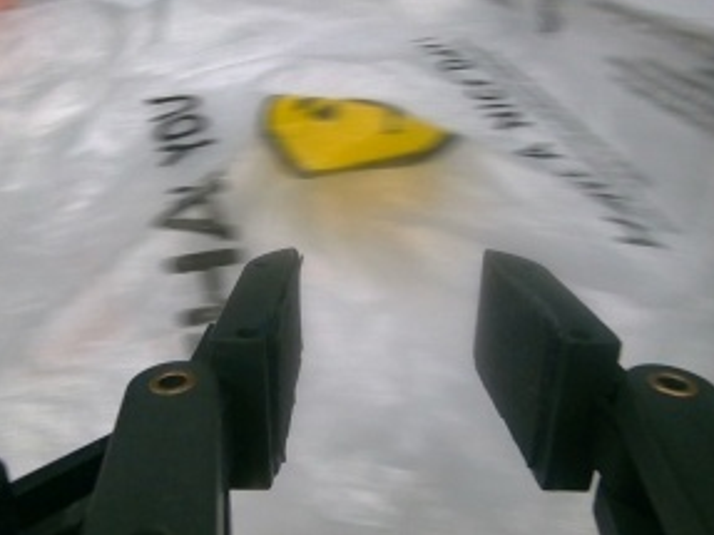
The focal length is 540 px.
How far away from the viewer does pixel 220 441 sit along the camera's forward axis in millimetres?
60

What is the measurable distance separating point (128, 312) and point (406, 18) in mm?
239

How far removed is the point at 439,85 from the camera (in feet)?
0.953

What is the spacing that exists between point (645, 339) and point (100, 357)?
0.187 m

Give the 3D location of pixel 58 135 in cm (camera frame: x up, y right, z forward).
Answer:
(7.3, -16.5, 29.5)

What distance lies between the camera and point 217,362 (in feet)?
0.240

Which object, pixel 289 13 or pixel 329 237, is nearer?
pixel 329 237

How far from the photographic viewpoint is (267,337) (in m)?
0.076

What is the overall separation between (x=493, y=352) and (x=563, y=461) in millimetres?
23

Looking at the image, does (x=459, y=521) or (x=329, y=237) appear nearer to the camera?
(x=459, y=521)

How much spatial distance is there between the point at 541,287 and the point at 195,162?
215 millimetres

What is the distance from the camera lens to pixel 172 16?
0.376m

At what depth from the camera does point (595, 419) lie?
7.2 cm

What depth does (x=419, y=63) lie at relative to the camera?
303 millimetres

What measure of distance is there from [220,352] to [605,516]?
2.14 inches

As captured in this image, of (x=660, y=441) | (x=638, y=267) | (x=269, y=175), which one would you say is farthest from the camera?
(x=269, y=175)

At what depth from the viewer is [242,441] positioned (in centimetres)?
7.5

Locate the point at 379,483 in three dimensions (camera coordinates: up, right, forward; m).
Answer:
(-0.058, 0.006, 0.144)

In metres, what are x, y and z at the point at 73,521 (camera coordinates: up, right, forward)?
(-0.029, -0.032, 0.060)

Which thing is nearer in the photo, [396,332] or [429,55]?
[396,332]

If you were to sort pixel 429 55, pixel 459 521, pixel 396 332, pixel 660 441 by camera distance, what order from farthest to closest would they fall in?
pixel 429 55 > pixel 396 332 > pixel 459 521 > pixel 660 441

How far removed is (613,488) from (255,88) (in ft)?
0.944

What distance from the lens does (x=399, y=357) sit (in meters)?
0.169
